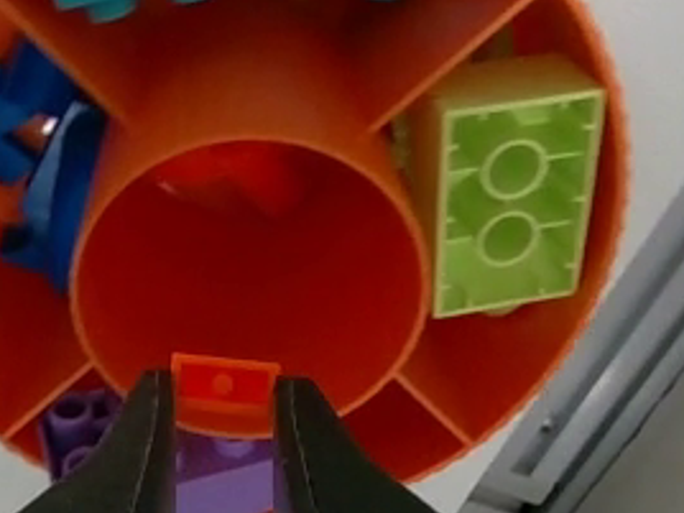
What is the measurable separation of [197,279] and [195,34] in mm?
52

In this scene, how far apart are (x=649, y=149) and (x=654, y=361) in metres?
0.088

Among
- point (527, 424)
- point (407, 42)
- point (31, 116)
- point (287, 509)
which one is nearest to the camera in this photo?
point (287, 509)

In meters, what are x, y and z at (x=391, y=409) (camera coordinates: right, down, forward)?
(0.011, 0.035, 0.234)

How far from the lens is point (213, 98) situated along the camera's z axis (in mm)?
169

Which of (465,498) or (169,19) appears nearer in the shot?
(169,19)

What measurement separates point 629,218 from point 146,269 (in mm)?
165

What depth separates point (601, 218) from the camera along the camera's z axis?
0.676ft

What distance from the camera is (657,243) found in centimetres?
32.2

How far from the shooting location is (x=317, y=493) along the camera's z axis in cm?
9.6

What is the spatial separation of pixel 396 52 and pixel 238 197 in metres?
0.069

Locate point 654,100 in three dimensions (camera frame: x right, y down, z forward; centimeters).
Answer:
(8.8, -4.4, 29.2)

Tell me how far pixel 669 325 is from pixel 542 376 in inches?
5.69

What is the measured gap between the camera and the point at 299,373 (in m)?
0.191

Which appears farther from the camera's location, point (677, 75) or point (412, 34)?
point (677, 75)

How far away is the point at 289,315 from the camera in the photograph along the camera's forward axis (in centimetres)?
20.8

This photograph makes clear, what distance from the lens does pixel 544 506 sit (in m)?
0.381

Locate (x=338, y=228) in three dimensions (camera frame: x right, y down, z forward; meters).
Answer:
(-0.001, -0.006, 0.223)

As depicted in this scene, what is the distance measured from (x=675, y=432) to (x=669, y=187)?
0.348 feet

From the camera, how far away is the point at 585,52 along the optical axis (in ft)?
0.618

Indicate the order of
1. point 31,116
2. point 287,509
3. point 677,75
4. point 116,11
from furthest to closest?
1. point 677,75
2. point 31,116
3. point 116,11
4. point 287,509

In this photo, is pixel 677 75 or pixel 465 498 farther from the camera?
pixel 465 498

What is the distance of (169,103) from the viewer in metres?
0.173
